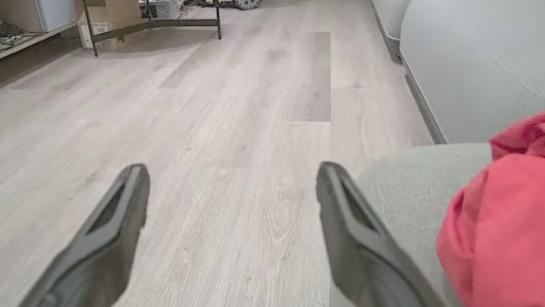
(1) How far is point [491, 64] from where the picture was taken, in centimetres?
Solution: The depth is 82.7 cm.
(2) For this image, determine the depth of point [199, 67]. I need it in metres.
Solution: 1.960 m or so.
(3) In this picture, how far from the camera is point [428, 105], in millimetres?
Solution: Around 1198 mm.
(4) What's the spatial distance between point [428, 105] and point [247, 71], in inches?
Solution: I get 34.2 in.
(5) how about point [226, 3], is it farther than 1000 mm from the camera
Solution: Yes
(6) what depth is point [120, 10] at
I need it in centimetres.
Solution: The camera is 230.8 cm from point [120, 10].
